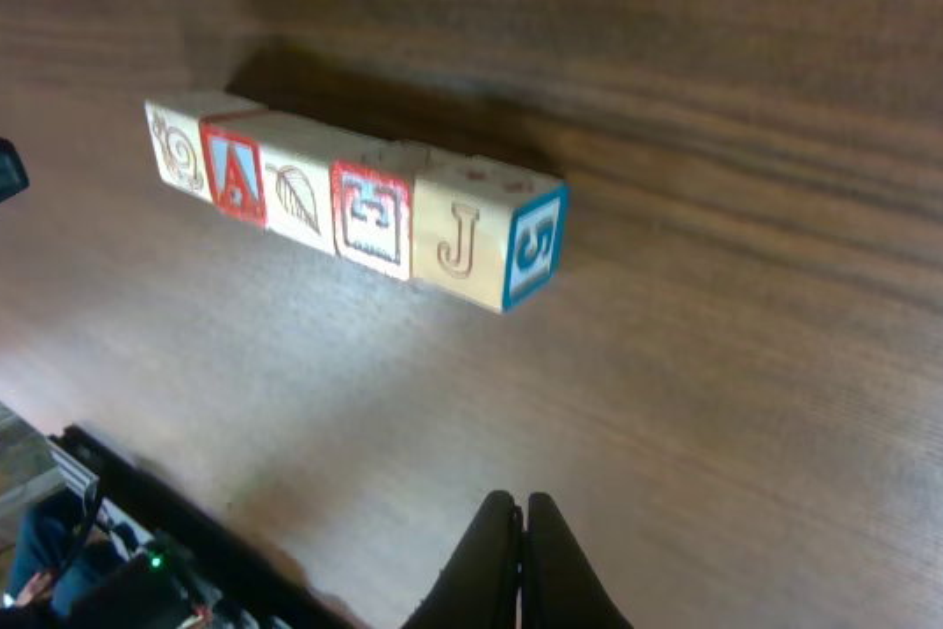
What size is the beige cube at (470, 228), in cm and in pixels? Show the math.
True size ≈ 4.2 cm
Opposite edges: (414, 213), (558, 253)
Size in pixels = √((558 - 414)² + (253 - 213)²) = 149 px
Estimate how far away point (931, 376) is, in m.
0.129
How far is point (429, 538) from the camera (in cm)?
27.1
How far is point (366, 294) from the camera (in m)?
0.223
